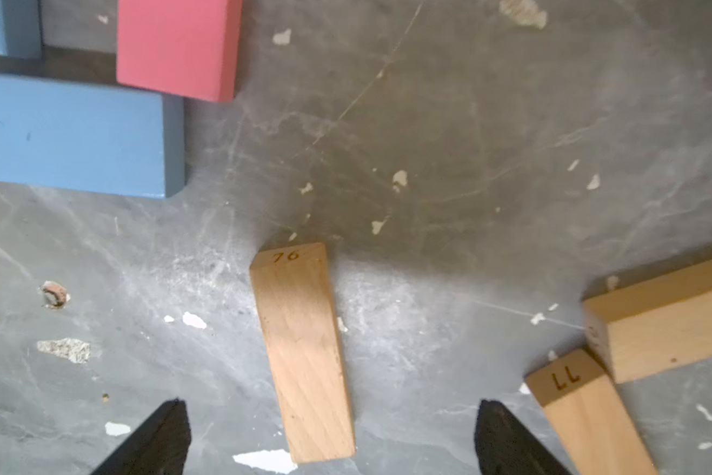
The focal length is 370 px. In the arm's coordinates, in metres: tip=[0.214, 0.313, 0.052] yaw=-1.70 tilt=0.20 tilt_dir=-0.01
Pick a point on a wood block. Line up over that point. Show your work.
Wood block: pixel (290, 270)
Where the gripper would land: (328, 349)
Offset right in the image ~ -0.013 m
Offset up in the image ~ 0.027 m
Image right, in the arm's axes = (cos(yaw), sin(yaw)) = (cos(-1.70), sin(-1.70)) = (-0.129, -0.992)
Image up, in the arm's axes = (-sin(yaw), cos(yaw)) = (0.992, -0.129)
Move = offset right * image right + offset up * image up = -0.013 * (-0.129, -0.992) + 0.027 * (0.992, -0.129) = (0.028, 0.009) m
Goal = tip + move = (0.214, 0.313) + (0.028, 0.009) = (0.242, 0.322) m
Length of the move = sqrt(0.028**2 + 0.009**2) = 0.029 m
Lined up before the move (within 0.02 m)? 0.029 >= 0.02, so no
